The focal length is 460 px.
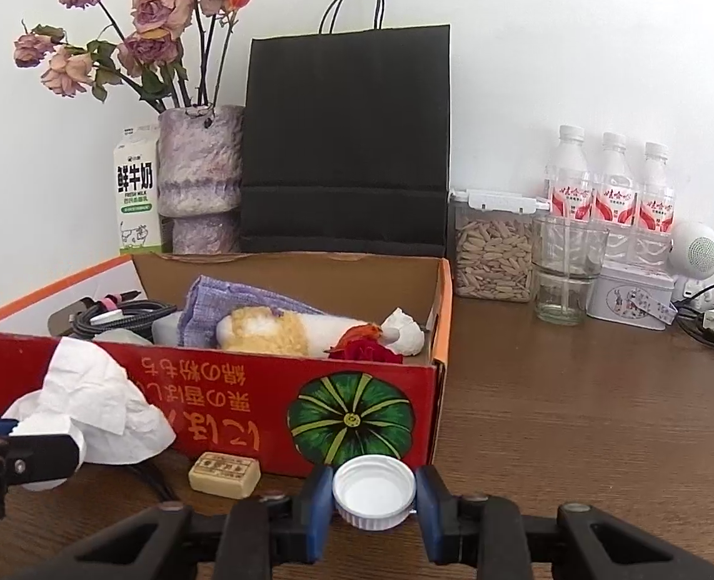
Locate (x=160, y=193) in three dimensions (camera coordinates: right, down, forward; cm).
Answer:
(-27.1, -14.2, 59.8)

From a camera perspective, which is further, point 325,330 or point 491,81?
point 491,81

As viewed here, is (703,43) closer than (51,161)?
Yes

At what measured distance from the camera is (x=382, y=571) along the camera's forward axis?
164mm

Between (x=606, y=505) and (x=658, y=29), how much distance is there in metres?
0.65

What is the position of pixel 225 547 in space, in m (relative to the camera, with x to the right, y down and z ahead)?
(-0.023, 0.043, 0.068)

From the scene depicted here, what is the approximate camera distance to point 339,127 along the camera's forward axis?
1.740 feet

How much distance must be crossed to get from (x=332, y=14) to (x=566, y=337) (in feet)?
1.75

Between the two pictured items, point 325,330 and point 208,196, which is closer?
point 325,330

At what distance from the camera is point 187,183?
0.57 meters

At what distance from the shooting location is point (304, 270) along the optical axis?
0.43 metres

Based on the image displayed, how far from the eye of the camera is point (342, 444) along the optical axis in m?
0.21

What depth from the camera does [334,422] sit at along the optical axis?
0.676ft

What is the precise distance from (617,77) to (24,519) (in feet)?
2.49

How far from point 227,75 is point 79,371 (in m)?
0.58

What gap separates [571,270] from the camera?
45.6 cm

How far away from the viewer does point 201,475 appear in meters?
0.21
